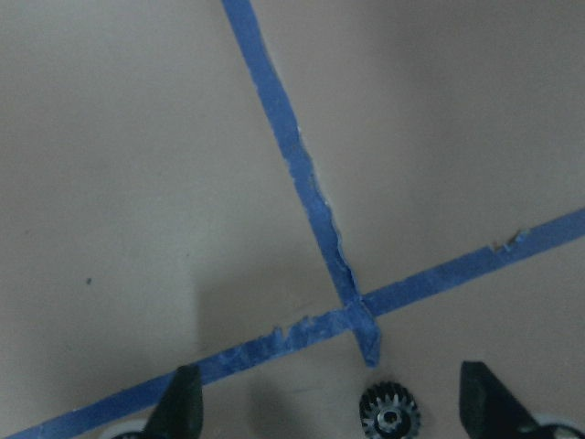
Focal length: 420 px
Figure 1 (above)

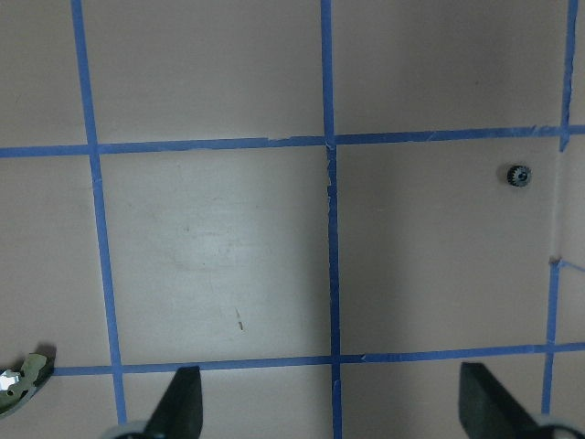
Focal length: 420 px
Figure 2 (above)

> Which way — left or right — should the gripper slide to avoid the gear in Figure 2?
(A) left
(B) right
(A) left
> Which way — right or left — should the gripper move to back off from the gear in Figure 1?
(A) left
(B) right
(A) left
